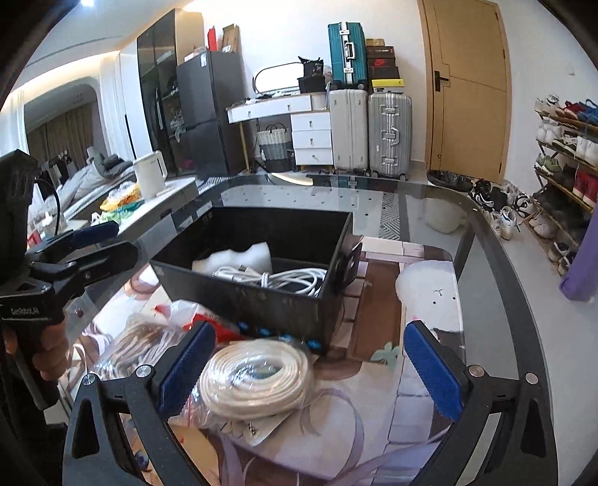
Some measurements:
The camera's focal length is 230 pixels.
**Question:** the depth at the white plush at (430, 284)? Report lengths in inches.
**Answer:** Close to 9.2 inches.

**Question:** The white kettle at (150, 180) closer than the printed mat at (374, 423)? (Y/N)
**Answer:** N

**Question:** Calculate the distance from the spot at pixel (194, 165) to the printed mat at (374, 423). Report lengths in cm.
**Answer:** ~278.8 centimeters

